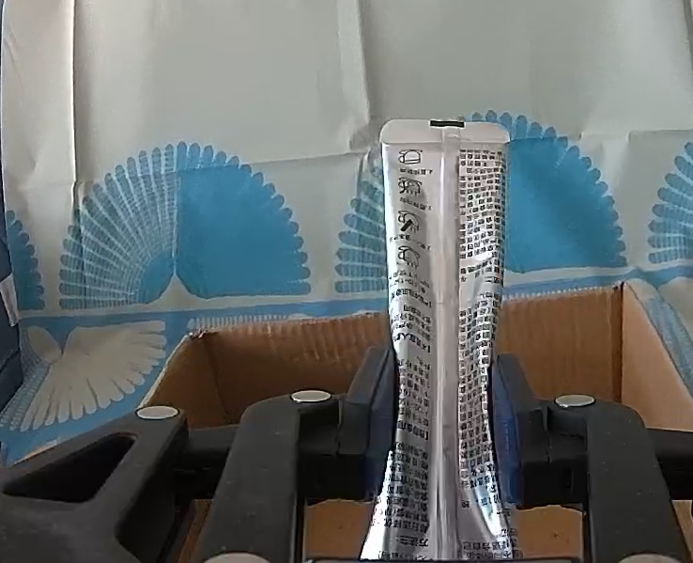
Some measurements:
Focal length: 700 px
- range pixel column 540, row 365 to the crinkled silver sachet at column 447, row 289: 0.32 m
- farther object (pixel column 319, row 289 | the crinkled silver sachet at column 447, row 289): Pixel column 319, row 289
- farther-by pixel column 596, row 119 vs pixel column 540, row 365: 0.19 m
- pixel column 596, row 119 distance from pixel column 546, row 23: 0.10 m
- pixel column 546, row 23 depth from viewpoint: 0.61 m
- pixel column 33, row 39 observed depth: 0.69 m
- pixel column 669, row 229 depth value: 0.62 m
